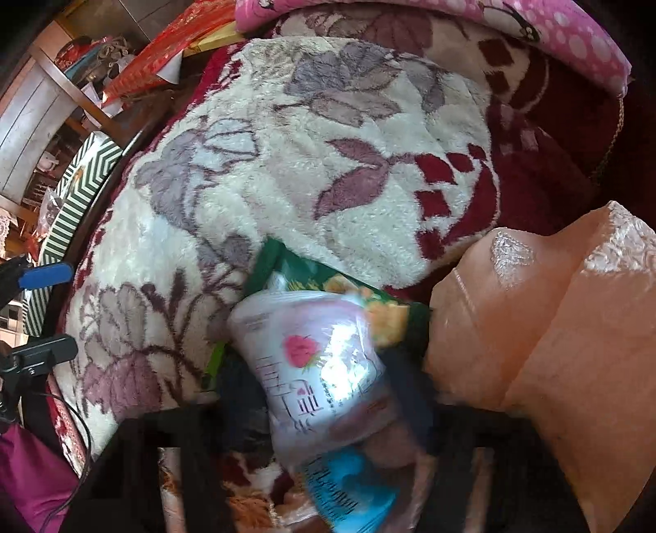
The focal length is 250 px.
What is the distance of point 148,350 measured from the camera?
0.149 metres

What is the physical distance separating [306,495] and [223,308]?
4.61 inches

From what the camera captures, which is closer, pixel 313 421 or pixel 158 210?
pixel 313 421

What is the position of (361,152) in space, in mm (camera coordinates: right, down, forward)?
(28, -96, 167)

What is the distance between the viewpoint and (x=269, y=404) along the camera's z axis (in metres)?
0.094

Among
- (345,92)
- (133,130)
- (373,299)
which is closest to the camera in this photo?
(373,299)

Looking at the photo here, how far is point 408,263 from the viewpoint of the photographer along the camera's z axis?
0.145m

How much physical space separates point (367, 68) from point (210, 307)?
24.9 cm

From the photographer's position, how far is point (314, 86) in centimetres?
18.9

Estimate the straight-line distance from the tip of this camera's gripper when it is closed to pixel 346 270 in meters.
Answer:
0.048

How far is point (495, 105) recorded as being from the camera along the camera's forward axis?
13.8cm

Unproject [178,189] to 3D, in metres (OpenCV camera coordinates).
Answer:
(-0.112, -0.073, 0.162)

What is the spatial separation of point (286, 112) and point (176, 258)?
0.498 feet

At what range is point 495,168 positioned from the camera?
0.158 meters

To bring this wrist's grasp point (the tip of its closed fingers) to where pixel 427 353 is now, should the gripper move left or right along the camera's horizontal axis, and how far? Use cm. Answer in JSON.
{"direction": "right", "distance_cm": 4.6}

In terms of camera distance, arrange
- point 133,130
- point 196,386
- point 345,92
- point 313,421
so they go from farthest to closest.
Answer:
point 133,130 → point 345,92 → point 196,386 → point 313,421

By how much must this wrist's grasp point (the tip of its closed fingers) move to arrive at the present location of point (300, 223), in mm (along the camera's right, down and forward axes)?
(-16, -74, 26)

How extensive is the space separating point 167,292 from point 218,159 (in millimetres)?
115

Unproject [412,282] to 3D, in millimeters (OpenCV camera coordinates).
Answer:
(52, 0, 143)

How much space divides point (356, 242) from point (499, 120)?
0.573 feet

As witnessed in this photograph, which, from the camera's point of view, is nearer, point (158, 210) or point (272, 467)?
point (272, 467)

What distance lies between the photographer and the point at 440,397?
0.250 feet

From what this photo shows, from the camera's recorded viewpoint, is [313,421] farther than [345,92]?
No

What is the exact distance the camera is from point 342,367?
0.319 feet

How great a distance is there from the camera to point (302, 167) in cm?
16.7

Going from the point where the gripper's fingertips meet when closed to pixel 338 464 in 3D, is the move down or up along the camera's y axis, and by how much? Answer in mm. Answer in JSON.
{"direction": "down", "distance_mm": 52}
